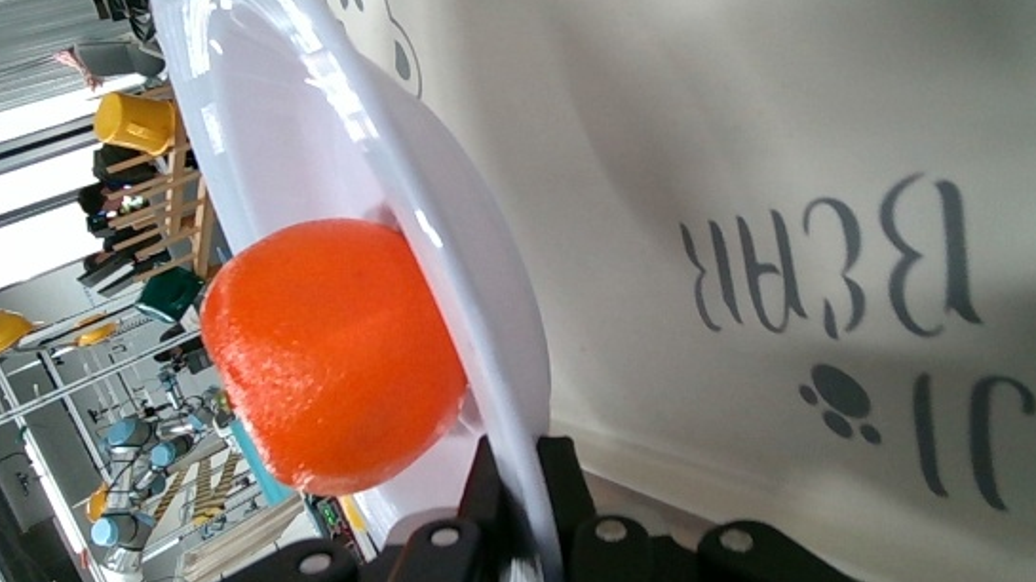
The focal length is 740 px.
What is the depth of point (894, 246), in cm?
13.4
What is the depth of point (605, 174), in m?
0.204
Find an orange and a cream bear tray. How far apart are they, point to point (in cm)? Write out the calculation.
Orange: pixel (331, 352), depth ~ 16.8 cm
Cream bear tray: pixel (827, 31), depth ~ 12.7 cm
Difference in the image plane ~ 11.9 cm
Depth difference = 16.8 - 12.7 = 4.1 cm
Distance = sqrt(difference in the image plane**2 + depth difference**2) = sqrt(11.9**2 + 4.1**2) = 12.6 cm
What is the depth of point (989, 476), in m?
0.137
